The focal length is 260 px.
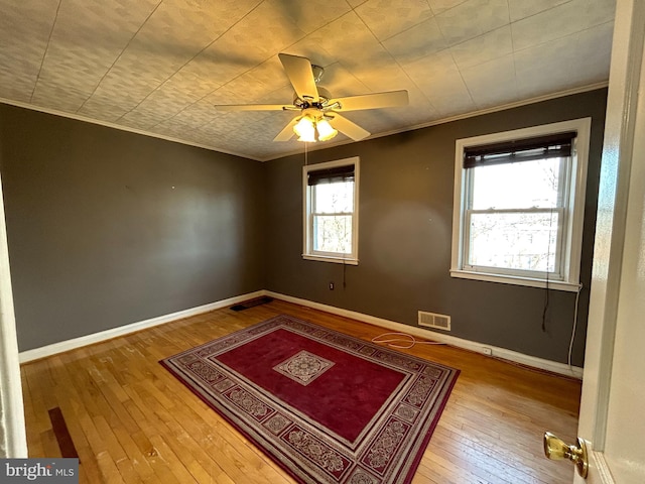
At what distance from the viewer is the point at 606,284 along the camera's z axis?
1.76ft

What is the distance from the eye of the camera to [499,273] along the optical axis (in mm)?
2613

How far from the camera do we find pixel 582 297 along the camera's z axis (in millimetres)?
2225

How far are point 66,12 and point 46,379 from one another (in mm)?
2730

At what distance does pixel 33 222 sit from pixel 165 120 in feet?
5.24

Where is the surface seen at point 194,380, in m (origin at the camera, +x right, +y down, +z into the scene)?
(-1.09, 1.18, 2.23)

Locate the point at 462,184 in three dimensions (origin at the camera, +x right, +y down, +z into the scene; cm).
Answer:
(145, -60, 273)

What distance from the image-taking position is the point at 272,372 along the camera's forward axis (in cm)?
237

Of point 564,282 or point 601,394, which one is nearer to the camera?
point 601,394

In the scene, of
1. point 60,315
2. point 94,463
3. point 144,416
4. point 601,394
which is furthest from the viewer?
point 60,315

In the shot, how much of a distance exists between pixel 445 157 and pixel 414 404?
2.37 m

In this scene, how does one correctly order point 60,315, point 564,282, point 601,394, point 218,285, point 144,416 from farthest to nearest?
point 218,285 → point 60,315 → point 564,282 → point 144,416 → point 601,394

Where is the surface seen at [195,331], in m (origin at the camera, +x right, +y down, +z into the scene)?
(-1.57, 1.10, 3.23)

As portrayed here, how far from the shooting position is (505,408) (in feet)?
6.31

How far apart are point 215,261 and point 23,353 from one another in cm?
209

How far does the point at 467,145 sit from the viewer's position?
8.84 feet

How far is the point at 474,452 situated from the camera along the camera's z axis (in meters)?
1.57

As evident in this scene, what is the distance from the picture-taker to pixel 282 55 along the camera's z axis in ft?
4.33

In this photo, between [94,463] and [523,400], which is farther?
[523,400]

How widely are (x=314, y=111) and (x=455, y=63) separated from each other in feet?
3.32

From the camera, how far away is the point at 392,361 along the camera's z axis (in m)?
2.54

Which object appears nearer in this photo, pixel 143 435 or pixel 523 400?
pixel 143 435

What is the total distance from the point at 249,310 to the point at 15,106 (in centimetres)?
325
